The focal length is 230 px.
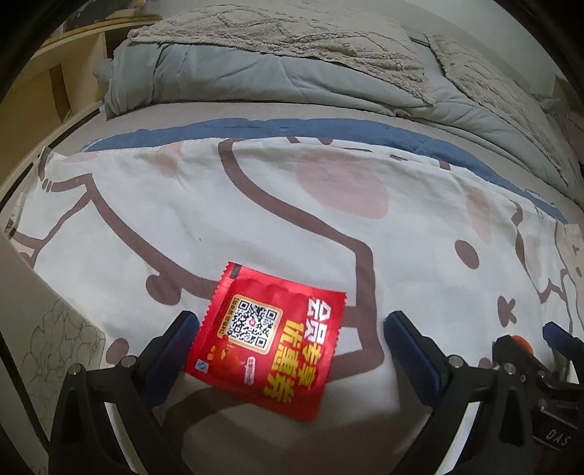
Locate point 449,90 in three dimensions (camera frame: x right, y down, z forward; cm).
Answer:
(37.0, -36.9, 31.6)

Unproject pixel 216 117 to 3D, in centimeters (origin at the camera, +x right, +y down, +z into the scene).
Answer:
(-10.9, -19.9, 27.9)

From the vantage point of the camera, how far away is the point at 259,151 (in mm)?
148

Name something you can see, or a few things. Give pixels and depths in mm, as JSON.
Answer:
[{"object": "red packet", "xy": [269, 339], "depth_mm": 92}, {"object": "cartoon-print sheet", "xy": [256, 204], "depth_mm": 136}]

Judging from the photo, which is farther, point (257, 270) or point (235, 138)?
point (235, 138)

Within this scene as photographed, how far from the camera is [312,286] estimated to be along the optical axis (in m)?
0.108

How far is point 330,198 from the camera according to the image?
138mm

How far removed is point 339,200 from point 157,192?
12.8 centimetres

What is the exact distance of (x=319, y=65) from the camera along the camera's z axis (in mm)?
310

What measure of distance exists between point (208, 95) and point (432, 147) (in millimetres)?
382

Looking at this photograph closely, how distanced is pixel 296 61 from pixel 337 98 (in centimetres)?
10.7

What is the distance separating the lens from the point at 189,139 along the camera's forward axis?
0.169 metres

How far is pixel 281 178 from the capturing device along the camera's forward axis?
14.4 centimetres

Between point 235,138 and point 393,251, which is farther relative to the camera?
point 235,138

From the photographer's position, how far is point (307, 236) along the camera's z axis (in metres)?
0.124

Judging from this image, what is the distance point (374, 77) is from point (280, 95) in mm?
191

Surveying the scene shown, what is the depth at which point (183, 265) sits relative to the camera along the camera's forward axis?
11.2 cm

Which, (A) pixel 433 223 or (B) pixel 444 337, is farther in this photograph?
(A) pixel 433 223
